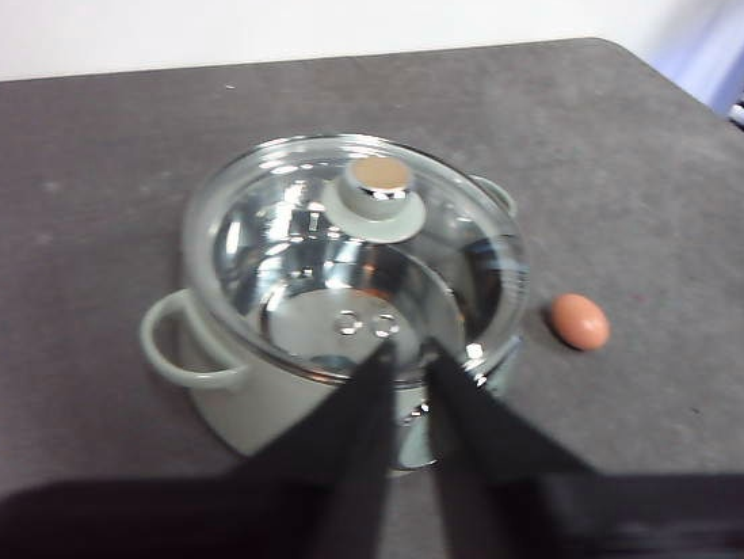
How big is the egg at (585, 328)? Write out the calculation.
Physical span ≈ 5.8 cm
Edge pixels: (556, 299), (602, 345)
Span in pixels = √((602 − 556)² + (345 − 299)²) = 65 px
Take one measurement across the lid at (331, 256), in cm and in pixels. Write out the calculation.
Physical span ≈ 23.5 cm
Edge pixels: (184, 249), (525, 267)
Span in pixels = √((525 − 184)² + (267 − 249)²) = 341 px
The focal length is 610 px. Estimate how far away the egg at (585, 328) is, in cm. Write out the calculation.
Depth = focal length × physical span / span in pixels = 610 × 5.8 / 65 = 54.4 cm
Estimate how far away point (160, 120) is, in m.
0.70
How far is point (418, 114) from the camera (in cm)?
82.6
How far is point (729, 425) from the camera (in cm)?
55.1
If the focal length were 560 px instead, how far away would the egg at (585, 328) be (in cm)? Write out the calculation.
Depth = focal length × physical span / span in pixels = 560 × 5.8 / 65 = 50.0 cm
